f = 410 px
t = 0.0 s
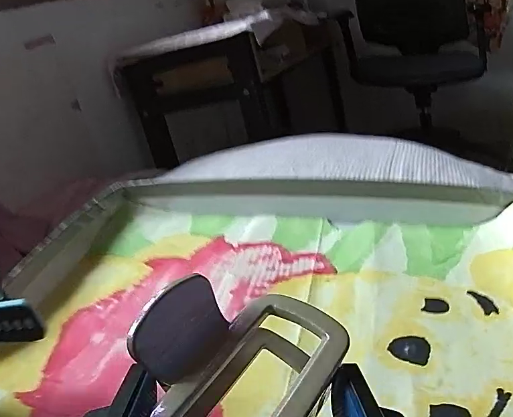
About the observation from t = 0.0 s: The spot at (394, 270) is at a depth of 25.1 cm.
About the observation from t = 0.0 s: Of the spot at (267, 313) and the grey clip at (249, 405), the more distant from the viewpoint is the grey clip at (249, 405).
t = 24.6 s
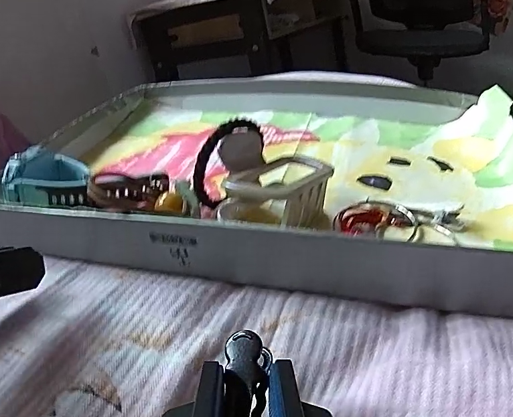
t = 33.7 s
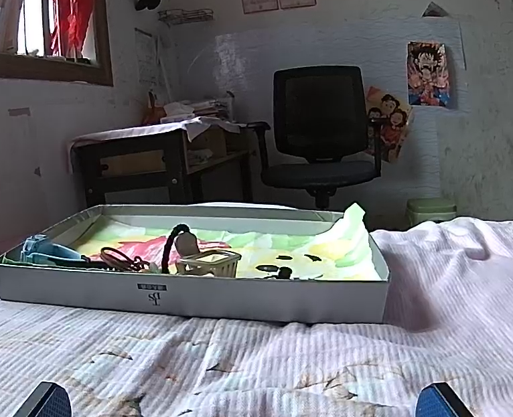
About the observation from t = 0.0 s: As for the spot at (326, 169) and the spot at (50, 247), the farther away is the spot at (326, 169).
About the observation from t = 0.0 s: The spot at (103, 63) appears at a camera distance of 100.8 cm.
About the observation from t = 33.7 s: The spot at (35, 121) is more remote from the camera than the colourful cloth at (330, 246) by 60.4 cm.
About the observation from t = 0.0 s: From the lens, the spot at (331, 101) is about 200.0 cm away.
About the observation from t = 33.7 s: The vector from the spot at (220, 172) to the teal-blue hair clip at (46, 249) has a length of 195.7 cm.
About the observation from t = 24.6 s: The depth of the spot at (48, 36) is 82.1 cm.
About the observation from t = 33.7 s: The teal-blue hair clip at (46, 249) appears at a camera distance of 35.7 cm.
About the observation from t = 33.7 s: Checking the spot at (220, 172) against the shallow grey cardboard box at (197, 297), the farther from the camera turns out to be the spot at (220, 172).
